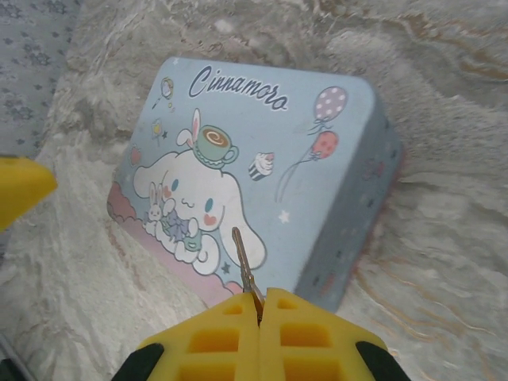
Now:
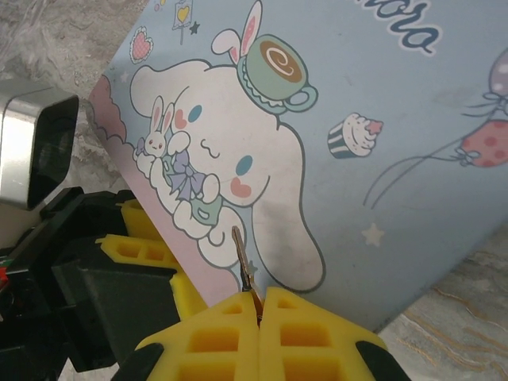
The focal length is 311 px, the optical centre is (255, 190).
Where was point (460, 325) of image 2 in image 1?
[414, 306]
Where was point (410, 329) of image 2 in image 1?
[377, 310]
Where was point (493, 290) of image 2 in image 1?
[438, 277]
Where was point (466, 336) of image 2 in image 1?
[418, 314]
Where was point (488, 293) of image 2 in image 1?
[434, 279]
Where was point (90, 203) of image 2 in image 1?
moved
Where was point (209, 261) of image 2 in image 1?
moved
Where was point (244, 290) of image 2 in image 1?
on the gripper
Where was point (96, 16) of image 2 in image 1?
[145, 66]
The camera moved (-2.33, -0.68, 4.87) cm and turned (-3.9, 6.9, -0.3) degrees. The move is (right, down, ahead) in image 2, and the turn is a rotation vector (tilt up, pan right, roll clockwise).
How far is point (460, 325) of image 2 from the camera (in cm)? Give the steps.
In image 1: (414, 306)
Lens distortion: small
With the camera's turn undone = (414, 306) rotated by (3.9, -6.9, 0.3) degrees = (366, 278)
Parallax in x = 366 − 460 = -94 px
Pixels from centre = 366 − 255 = 111 px
Depth = (focal length × move right − pixels from centre × move ahead) / parallax = (311 × (-2.33) − 111 × 4.87) / (-94) = (-724.63 − 540.57) / (-94) = -1265.2 / (-94) = 13.5 cm
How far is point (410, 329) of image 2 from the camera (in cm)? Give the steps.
In image 1: (377, 310)
Lens distortion: small
With the camera's turn undone = (377, 310) rotated by (3.9, -6.9, 0.3) degrees = (333, 283)
Parallax in x = 333 − 410 = -77 px
Pixels from centre = 333 − 255 = 78 px
Depth = (focal length × move right − pixels from centre × move ahead) / parallax = (311 × (-2.33) − 78 × 4.87) / (-77) = (-724.63 − 379.86) / (-77) = -1104.49 / (-77) = 14.3 cm
